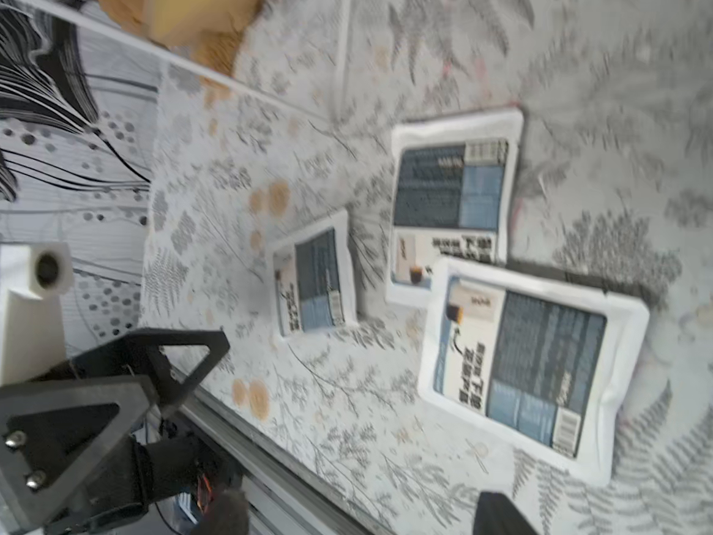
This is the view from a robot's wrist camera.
Query: Work out how far the spot at pixel (319,109) is from the camera's viewpoint. Report lengths in inches. Digits only.
Result: 15.5
Query: Give the depth of the spot at pixel (192,482) relative to the camera. Report lengths in inches. Digits only.
Result: 19.4
Query: Give me the depth of the spot at pixel (553,153). Report lengths in inches. Digits only.
Result: 9.6
Query: Please report the distance between the lens and the spot at pixel (508,352). Report lengths in inches. Digits only.
Result: 9.7
Query: Work out which of the spot at pixel (521,214) and the spot at pixel (641,388) is closer to the camera.
Result: spot at pixel (641,388)
